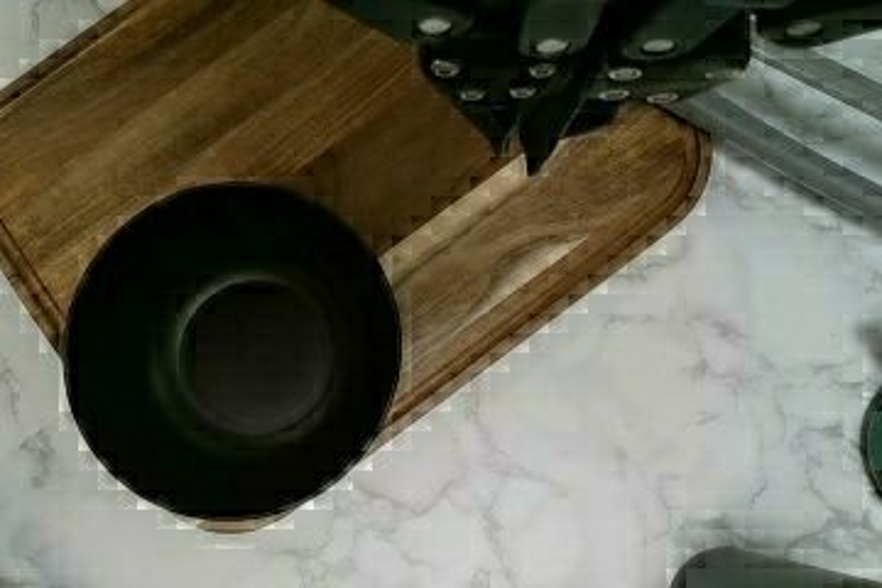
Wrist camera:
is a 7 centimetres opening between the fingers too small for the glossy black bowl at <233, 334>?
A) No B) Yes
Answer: B
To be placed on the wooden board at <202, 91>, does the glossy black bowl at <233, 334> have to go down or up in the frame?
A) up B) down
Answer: A
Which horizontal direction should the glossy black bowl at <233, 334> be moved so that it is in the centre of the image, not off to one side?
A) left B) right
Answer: B
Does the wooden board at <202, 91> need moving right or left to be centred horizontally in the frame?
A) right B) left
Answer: A
